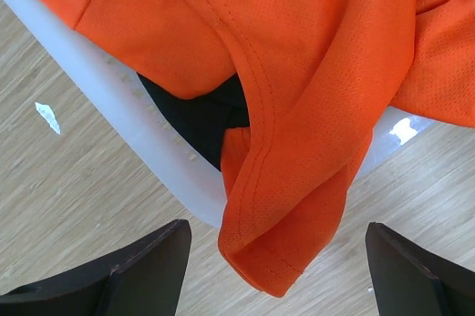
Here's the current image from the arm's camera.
Is the black shirt seen at (x=203, y=118) on the gripper's right or left side?
(A) right (B) left
(B)
How far across, left or right, is the orange shirt seen at (x=299, y=86) from the jaws? Measure in inches.
Right by 0.4 in
